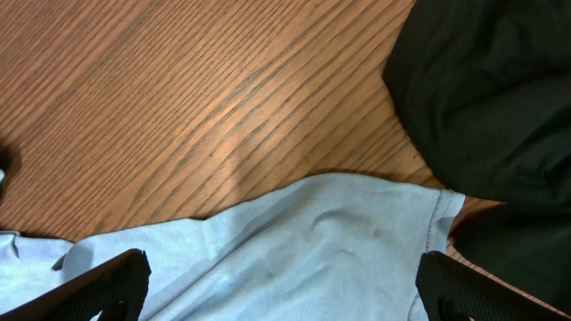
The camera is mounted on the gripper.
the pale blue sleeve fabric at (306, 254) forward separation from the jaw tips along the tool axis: 9.7 centimeters.
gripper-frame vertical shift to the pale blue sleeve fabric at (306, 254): 8.5 centimeters down.
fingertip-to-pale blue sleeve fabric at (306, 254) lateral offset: 1.7 centimeters right.
